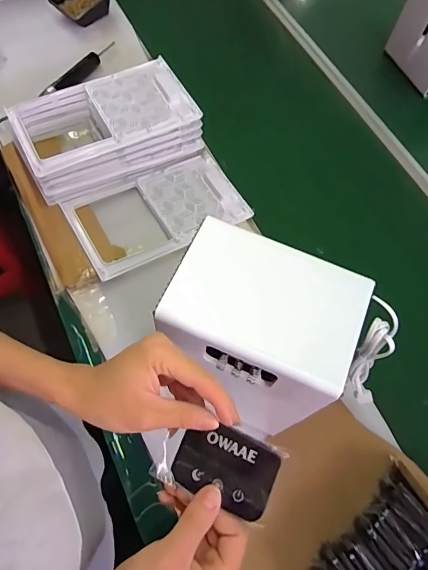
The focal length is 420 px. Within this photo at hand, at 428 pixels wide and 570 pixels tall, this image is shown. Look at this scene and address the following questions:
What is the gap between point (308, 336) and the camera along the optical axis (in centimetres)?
43.1

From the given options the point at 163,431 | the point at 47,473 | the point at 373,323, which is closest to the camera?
the point at 47,473

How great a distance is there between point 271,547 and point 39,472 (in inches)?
20.07

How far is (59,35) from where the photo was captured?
1.157 m

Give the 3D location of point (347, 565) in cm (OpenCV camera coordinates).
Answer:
(18.6, 39.0, 58.2)

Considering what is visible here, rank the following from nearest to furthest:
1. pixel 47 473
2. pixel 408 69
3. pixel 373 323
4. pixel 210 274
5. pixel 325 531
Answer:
1. pixel 47 473
2. pixel 210 274
3. pixel 373 323
4. pixel 325 531
5. pixel 408 69

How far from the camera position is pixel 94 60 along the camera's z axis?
3.525 feet

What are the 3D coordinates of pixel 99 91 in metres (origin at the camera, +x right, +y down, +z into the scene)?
(-0.239, -0.404, 0.872)

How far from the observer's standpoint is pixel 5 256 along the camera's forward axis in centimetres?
138.9

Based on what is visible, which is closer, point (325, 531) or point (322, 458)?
point (325, 531)

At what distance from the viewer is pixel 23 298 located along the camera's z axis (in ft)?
4.691

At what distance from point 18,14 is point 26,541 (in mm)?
1360

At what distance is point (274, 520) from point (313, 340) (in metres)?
0.437

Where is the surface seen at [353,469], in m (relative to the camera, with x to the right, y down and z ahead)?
(0.233, 0.307, 0.694)

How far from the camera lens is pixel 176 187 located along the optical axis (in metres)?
0.907

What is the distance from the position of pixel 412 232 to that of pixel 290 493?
2.108 ft

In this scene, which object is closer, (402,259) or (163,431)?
(163,431)

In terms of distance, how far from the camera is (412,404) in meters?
0.793

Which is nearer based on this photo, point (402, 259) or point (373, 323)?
point (373, 323)

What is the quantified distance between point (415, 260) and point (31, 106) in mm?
902

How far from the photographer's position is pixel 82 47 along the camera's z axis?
1068mm

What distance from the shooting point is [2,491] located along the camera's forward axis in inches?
10.87

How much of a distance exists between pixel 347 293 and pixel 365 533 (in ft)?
1.304
